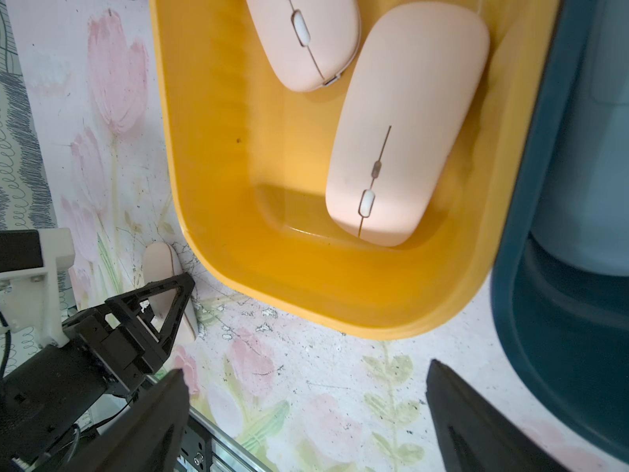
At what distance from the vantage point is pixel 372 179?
139 mm

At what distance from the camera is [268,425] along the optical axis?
27.8 centimetres

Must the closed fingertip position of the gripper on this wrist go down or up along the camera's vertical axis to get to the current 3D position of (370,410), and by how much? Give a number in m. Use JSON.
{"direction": "down", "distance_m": 0.077}

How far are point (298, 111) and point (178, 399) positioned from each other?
0.518 feet

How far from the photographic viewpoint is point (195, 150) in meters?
0.159

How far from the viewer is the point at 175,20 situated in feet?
0.444

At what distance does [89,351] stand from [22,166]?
415 millimetres

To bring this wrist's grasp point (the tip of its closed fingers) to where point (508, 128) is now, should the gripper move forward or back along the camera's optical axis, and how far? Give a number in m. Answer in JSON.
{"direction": "back", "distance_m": 0.020}

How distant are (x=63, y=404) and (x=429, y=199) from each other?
27.4cm

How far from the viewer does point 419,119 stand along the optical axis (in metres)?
0.124

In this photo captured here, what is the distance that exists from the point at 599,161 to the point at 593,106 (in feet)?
0.056

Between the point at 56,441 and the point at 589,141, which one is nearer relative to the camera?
the point at 589,141

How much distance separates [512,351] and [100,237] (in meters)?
0.459

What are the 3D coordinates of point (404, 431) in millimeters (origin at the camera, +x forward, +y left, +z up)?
(200, -66, -134)

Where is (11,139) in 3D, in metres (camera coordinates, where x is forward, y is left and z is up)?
(0.392, 0.475, 0.141)

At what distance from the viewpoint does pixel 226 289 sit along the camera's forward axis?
0.846 ft

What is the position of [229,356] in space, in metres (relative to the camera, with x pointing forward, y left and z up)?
(0.282, 0.092, -0.120)

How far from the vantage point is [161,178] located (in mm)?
265

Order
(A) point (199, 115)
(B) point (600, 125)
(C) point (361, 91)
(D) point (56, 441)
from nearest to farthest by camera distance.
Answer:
(B) point (600, 125), (C) point (361, 91), (A) point (199, 115), (D) point (56, 441)

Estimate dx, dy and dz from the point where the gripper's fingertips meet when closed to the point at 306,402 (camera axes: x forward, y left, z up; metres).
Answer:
(0.147, 0.005, -0.092)

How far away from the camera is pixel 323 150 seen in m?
0.173

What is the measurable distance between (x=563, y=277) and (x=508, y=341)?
6.6 cm

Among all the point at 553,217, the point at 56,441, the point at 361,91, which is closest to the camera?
the point at 553,217

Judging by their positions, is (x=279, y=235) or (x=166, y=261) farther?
(x=166, y=261)

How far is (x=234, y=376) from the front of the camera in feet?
0.939

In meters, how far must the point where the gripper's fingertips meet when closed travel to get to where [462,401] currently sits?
0.049

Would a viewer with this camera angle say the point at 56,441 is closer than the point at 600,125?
No
